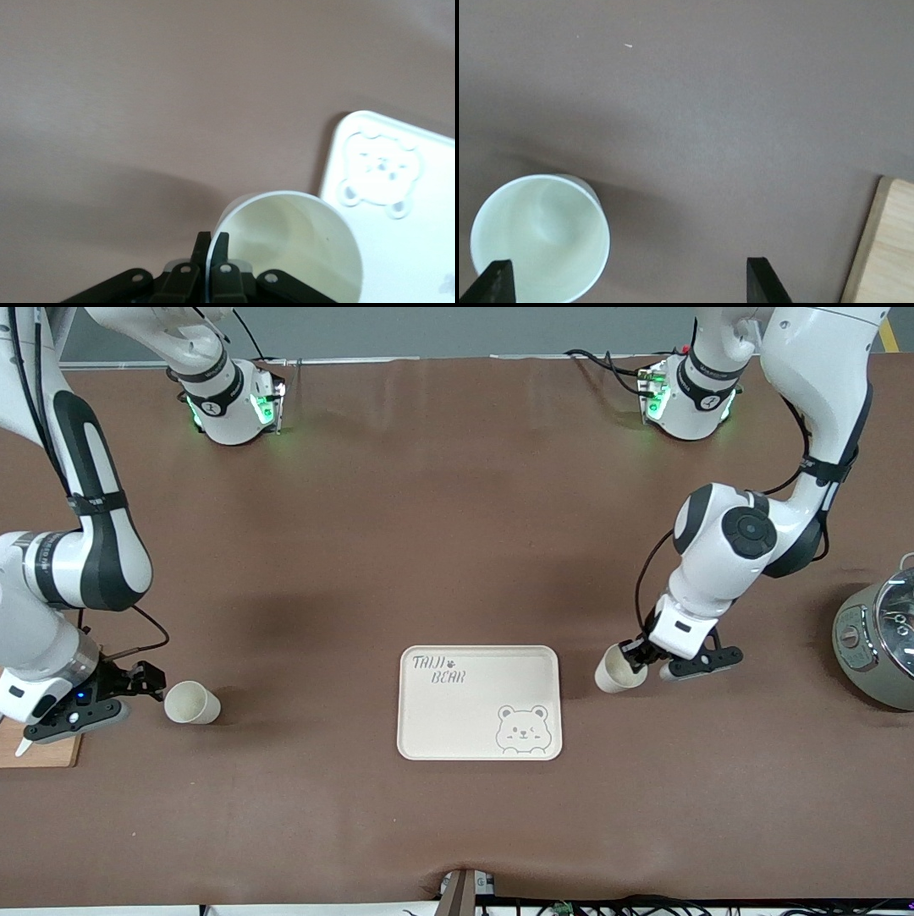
Question: Which way to the upright cup near (541, 241) from the tool tip, left or right?
Answer: left

